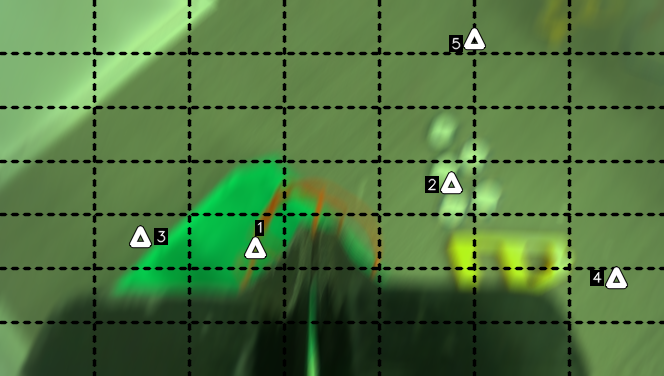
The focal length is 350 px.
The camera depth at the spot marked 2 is 0.435 m.
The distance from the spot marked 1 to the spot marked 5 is 0.390 m.
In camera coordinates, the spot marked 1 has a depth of 0.428 m.
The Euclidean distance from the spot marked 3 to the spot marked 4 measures 0.572 m.
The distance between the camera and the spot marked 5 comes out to 0.465 m.
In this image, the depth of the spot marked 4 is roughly 0.411 m.
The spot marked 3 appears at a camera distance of 0.441 m.
